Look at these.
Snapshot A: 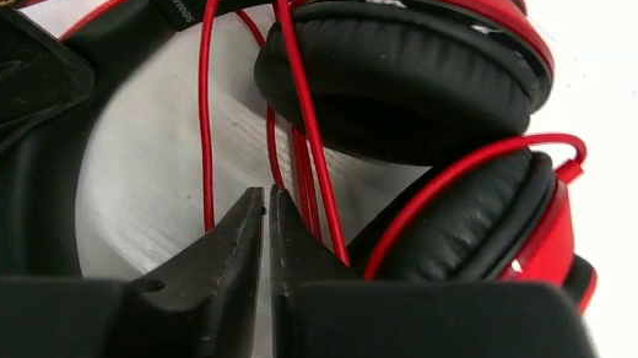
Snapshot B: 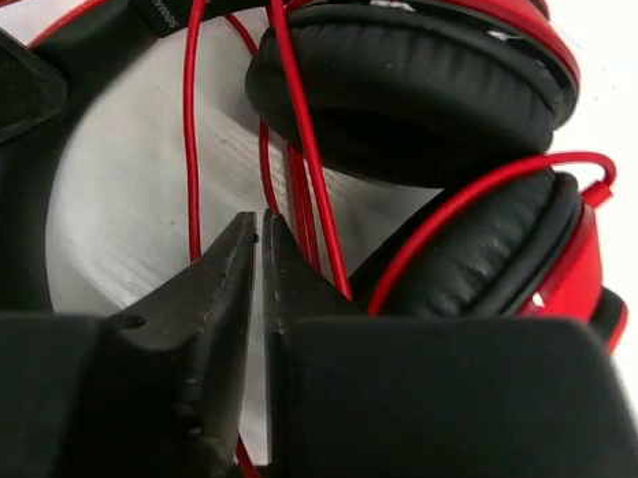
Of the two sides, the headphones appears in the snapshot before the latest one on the right.
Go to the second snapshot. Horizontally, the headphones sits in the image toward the right.
